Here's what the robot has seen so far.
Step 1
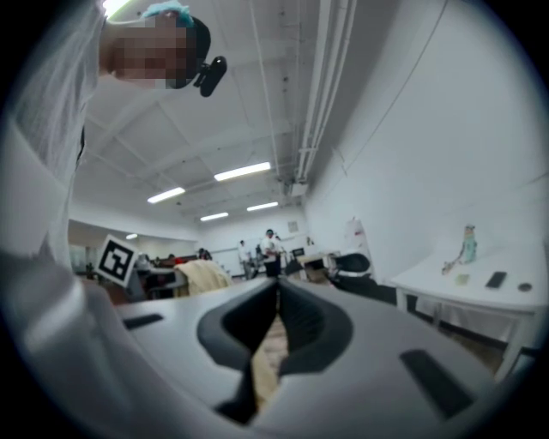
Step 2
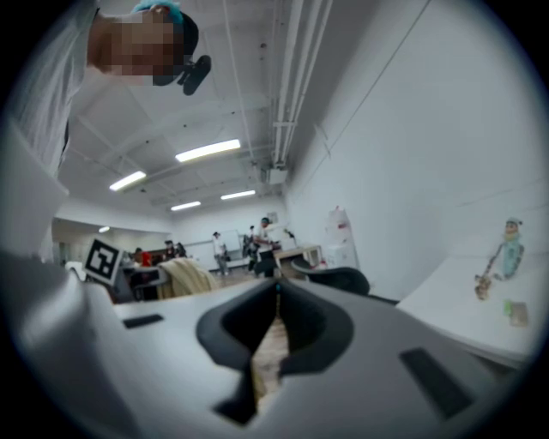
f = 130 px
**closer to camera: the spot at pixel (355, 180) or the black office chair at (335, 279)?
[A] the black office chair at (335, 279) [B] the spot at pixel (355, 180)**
[A] the black office chair at (335, 279)

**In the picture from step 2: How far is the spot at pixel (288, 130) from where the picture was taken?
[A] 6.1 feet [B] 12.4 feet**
[A] 6.1 feet

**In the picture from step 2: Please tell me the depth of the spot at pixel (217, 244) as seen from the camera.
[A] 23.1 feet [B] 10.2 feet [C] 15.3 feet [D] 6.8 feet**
[C] 15.3 feet

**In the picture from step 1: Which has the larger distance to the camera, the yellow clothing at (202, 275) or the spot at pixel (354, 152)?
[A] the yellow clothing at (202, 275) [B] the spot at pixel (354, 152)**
[B] the spot at pixel (354, 152)

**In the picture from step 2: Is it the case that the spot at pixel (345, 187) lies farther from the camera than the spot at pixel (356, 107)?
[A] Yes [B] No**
[A] Yes

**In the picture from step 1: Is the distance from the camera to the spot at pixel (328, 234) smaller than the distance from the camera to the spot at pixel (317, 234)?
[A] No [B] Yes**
[B] Yes

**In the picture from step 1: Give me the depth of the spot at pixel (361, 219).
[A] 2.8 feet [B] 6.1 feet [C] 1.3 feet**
[B] 6.1 feet

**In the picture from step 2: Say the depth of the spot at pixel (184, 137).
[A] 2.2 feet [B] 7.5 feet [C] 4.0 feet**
[B] 7.5 feet

